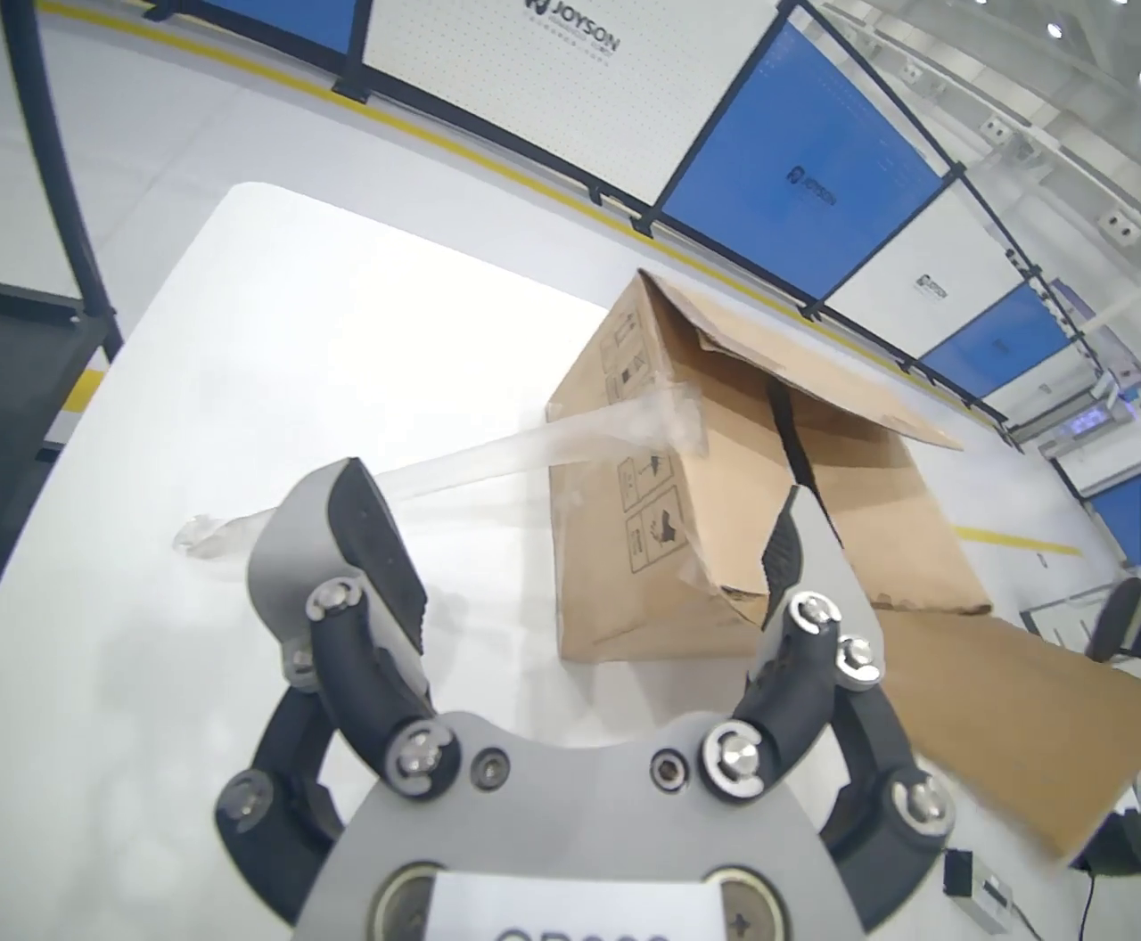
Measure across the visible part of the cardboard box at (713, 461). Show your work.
True size ≈ 32.9 cm
Endpoints: (551, 472), (907, 450)
Size in pixels = √((907 − 551)² + (472 − 450)²) = 357 px
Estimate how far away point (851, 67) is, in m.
1.739
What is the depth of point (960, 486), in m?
2.678
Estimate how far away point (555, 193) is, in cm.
207.2
